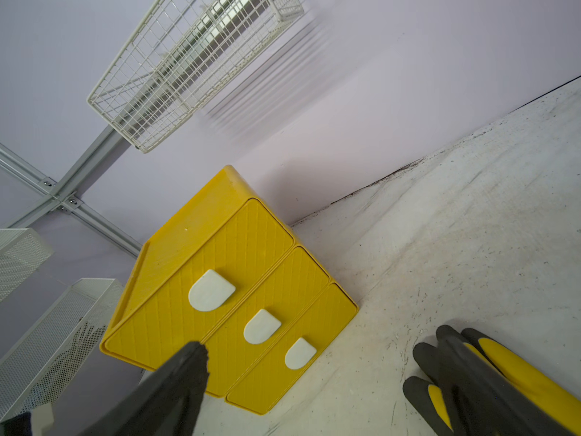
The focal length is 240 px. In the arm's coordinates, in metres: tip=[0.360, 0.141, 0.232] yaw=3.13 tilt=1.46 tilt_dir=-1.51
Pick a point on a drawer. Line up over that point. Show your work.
Drawer: pixel (259, 391)
Where the gripper would land: below the picture
Error right in the picture ≈ -0.208 m
Error up in the picture ≈ 0.089 m
Picture right, in the arm's axes = (cos(yaw), sin(yaw)) = (cos(3.13), sin(3.13)) = (-1.000, 0.012)
Picture up, in the arm's axes = (-sin(yaw), cos(yaw)) = (-0.012, -1.000)
Move = error right × picture right + error up × picture up = -0.208 × (-1.000, 0.012) + 0.089 × (-0.012, -1.000) = (0.207, -0.091) m
New position = tip + move = (0.360, 0.141) + (0.207, -0.091) = (0.567, 0.050) m
Length of the move = √(0.207² + (-0.091)²) = 0.226 m
Lined up before the move (within 0.02 m)? 0.226 ≥ 0.02, so no
